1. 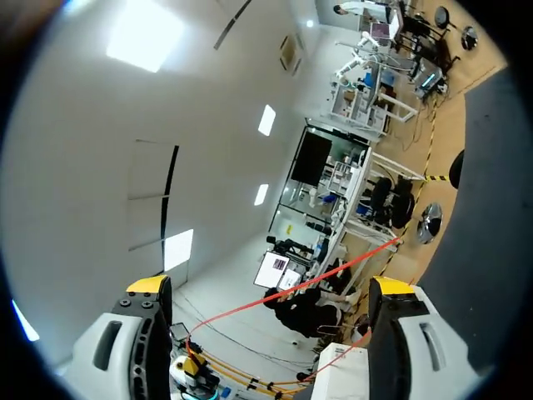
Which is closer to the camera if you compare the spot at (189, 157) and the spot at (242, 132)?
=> The spot at (189, 157).
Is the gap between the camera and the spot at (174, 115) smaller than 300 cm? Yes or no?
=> Yes.
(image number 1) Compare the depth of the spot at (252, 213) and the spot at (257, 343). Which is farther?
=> The spot at (252, 213).
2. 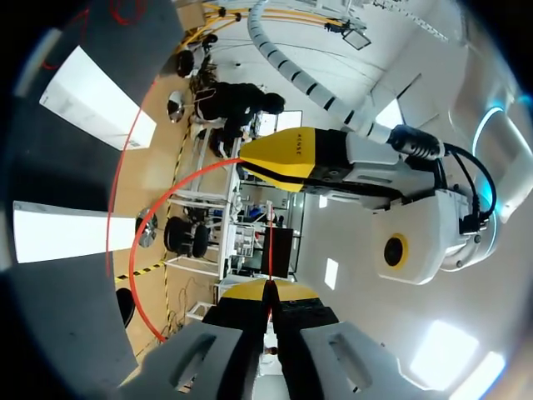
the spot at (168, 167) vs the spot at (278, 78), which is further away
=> The spot at (278, 78).
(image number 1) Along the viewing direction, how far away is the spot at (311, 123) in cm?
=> 511 cm.
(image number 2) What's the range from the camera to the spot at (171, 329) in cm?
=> 165 cm.
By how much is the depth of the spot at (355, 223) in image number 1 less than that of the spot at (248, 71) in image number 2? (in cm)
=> 62 cm.
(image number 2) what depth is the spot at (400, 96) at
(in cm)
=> 147 cm.
